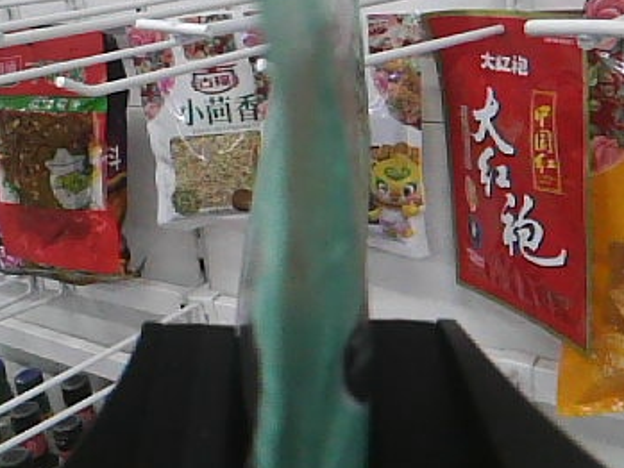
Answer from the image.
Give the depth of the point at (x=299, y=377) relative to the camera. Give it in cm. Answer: 8.8 cm
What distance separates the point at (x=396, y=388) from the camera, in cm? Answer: 9.8 cm
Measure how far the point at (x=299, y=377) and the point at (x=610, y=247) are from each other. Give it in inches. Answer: 19.8 in
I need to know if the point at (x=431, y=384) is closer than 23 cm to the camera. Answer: yes
